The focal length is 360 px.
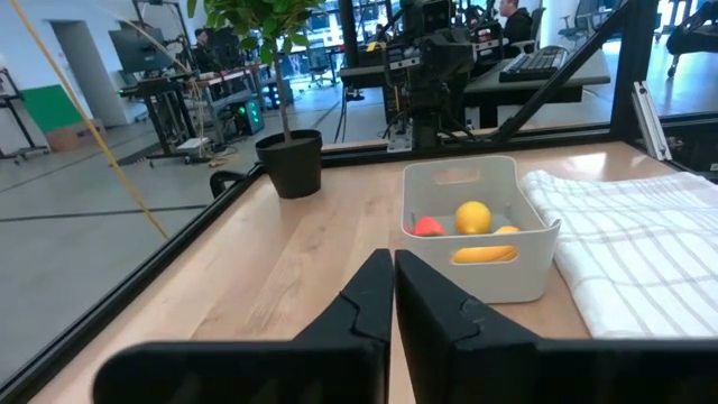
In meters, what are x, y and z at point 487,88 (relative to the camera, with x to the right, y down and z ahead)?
(0.340, -0.319, 0.981)

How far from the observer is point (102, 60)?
4.978 metres

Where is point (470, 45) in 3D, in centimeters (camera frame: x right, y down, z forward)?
(15.5, -22.9, 51.6)

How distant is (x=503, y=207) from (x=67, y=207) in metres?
4.161

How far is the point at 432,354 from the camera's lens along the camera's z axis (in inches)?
2.78

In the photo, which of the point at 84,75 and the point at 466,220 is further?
the point at 84,75

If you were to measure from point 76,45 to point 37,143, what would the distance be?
149.3 centimetres

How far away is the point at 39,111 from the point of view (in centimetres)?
499.3

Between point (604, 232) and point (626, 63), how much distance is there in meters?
0.413

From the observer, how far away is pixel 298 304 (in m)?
0.379

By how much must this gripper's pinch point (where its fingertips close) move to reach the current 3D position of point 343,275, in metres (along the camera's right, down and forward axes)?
(-0.031, 0.060, 0.303)

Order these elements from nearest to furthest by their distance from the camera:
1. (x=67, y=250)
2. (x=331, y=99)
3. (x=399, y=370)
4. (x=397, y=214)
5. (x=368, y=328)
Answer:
(x=368, y=328)
(x=399, y=370)
(x=397, y=214)
(x=67, y=250)
(x=331, y=99)

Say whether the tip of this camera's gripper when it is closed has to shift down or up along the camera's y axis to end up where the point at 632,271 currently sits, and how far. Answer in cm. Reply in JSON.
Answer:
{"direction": "down", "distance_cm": 4.0}

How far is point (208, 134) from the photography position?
4.405 m

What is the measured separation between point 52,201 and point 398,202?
173.27 inches

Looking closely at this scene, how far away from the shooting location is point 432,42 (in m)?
0.516

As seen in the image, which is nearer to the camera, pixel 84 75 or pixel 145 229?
pixel 145 229

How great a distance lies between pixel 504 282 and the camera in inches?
12.38

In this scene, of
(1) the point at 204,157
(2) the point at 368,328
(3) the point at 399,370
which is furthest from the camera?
(1) the point at 204,157

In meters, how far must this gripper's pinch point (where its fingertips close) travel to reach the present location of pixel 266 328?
0.283

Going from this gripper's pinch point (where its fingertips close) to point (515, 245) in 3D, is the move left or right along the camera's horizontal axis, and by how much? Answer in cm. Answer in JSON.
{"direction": "right", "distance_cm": 11.5}

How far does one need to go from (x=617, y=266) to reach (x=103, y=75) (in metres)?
6.381

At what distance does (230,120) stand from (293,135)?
431.1 centimetres

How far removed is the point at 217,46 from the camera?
3.985 meters

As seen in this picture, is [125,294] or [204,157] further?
[204,157]

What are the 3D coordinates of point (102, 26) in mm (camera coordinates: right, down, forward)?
(-3591, -2486, 4976)

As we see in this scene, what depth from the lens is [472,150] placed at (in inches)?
27.60
